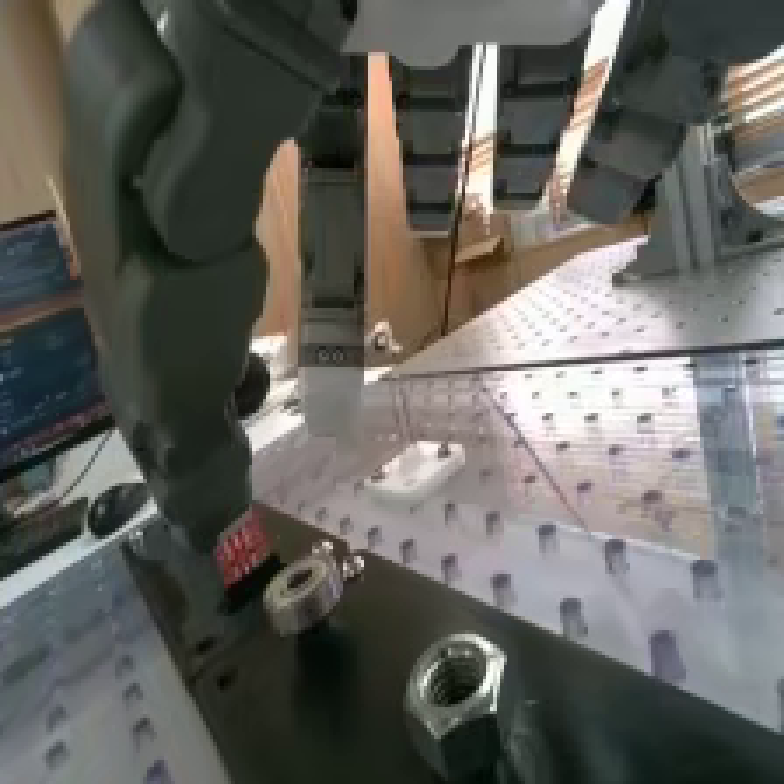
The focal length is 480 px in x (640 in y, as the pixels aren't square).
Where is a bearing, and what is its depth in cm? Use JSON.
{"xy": [302, 596], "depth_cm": 13.9}
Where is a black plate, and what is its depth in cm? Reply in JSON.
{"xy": [351, 701], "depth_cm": 12.4}
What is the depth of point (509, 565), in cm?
15.8
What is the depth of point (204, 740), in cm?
14.2
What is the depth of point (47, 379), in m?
0.856
